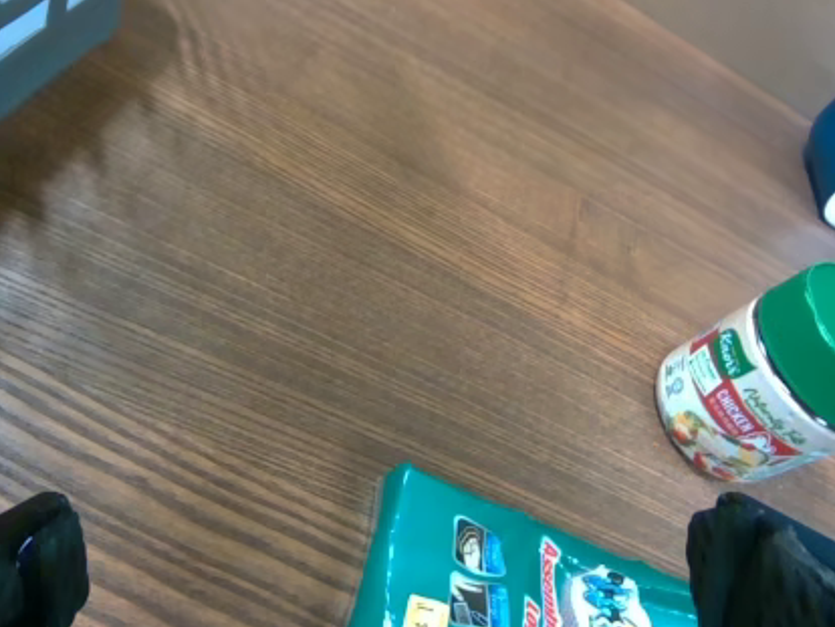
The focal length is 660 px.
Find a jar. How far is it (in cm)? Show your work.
Pixel: (809, 373)
Endpoints: (758, 298), (825, 454)
Size in the image = √((825 − 758)² + (454 − 298)²) = 170 px
Actual size ≈ 6.3 cm
Distance from the camera = focal length × actual size / size in the image = 660 × 6.3 / 170 = 24.5 cm
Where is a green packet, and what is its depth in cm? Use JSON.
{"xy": [487, 585], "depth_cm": 19.5}
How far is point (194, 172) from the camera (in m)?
0.258
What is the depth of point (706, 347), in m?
0.274
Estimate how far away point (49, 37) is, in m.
0.215
